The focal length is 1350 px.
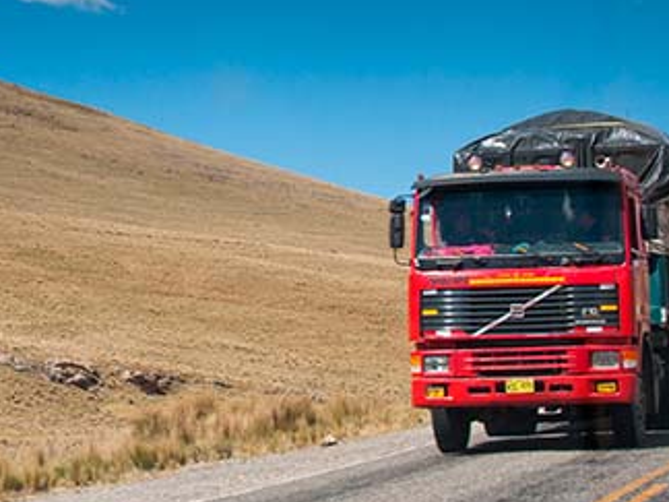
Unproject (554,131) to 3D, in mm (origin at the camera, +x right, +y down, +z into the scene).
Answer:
(3277, -1805, 20501)

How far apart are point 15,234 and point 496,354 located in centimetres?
5361

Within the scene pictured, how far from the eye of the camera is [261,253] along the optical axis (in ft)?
258

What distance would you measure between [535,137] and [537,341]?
13.7 feet

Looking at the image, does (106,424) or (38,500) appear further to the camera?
(106,424)

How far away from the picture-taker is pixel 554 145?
19847mm

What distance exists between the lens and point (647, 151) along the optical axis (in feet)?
66.8

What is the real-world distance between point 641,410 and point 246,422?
8390 millimetres

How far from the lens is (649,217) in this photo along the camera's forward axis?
18.4m

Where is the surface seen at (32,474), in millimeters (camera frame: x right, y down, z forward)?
(-3872, 2853, 17152)

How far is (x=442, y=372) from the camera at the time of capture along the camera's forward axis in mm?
17223

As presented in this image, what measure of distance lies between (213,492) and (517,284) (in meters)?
4.97

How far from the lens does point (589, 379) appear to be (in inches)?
666

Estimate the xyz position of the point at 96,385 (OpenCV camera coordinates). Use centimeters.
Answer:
(-722, 406, 4057)

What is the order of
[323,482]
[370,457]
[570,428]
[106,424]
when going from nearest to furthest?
[323,482]
[370,457]
[570,428]
[106,424]

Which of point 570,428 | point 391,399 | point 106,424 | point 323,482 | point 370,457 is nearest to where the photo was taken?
point 323,482

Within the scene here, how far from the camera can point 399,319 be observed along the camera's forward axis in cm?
6508

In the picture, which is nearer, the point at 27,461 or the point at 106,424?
the point at 27,461

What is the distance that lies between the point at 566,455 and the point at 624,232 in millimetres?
2900

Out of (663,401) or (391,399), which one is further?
(391,399)

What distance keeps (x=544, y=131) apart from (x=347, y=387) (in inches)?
1046

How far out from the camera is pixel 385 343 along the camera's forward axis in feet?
191

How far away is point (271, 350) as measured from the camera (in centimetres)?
5224
